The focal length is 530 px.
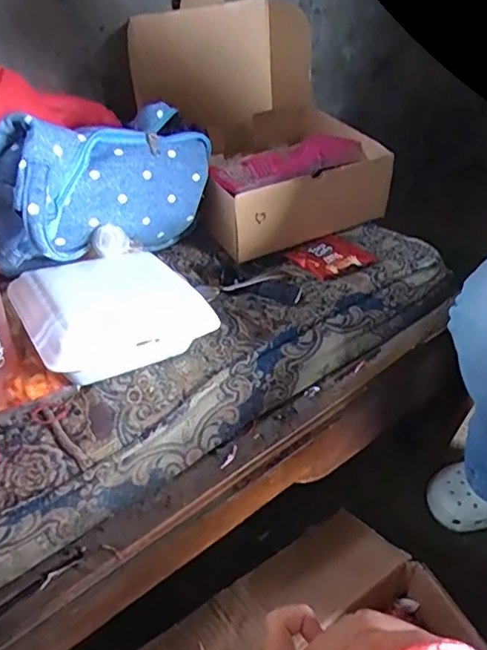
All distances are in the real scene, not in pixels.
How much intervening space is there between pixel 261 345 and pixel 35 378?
0.794 feet

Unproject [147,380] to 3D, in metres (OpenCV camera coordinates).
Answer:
(-0.102, 0.059, 0.567)

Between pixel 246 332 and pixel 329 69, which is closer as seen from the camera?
pixel 246 332

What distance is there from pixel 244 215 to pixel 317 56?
0.647 metres

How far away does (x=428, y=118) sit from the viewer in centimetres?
147.9

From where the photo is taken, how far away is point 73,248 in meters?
0.645

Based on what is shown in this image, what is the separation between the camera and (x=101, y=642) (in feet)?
2.242

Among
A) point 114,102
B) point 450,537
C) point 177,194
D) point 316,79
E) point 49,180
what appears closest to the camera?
point 49,180

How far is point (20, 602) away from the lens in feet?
1.471

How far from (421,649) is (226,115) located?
1.008 metres

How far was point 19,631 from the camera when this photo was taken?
1.444 ft

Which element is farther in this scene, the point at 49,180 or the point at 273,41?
the point at 273,41

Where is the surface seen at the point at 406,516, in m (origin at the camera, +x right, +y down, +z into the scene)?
(0.254, 0.299, 0.832)

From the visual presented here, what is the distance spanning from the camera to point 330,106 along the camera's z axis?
1.267m

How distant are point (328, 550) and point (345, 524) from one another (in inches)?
1.75

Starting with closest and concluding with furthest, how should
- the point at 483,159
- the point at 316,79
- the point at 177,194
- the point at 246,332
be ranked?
1. the point at 246,332
2. the point at 177,194
3. the point at 316,79
4. the point at 483,159

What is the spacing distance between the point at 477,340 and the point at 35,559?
0.465 m

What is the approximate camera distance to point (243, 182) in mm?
756

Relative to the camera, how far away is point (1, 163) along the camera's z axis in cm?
58.8

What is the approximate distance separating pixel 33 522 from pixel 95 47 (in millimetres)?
762

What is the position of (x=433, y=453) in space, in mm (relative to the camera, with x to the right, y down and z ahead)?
(309, 210, 870)

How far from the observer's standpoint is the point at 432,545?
2.628 ft

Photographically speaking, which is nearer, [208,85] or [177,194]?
[177,194]
